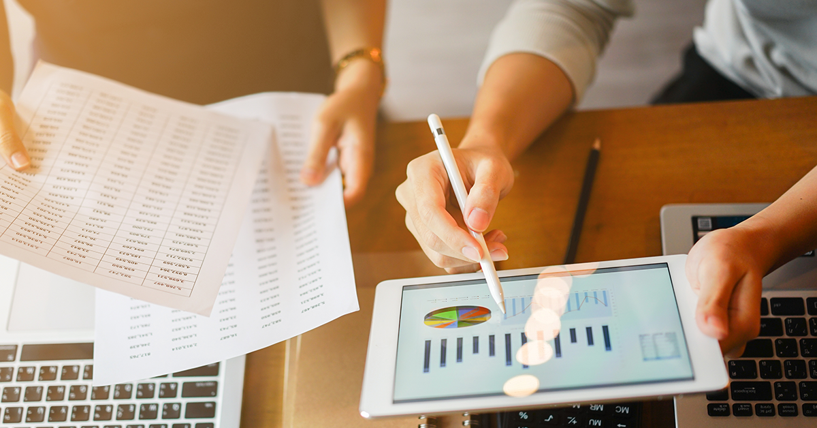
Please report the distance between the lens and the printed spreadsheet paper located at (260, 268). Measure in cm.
about 43.7 cm
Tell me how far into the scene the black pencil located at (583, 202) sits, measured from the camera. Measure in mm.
about 476 mm
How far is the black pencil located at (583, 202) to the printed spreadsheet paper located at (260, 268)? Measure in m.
about 0.277 m
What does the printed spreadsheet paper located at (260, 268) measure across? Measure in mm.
about 234 mm
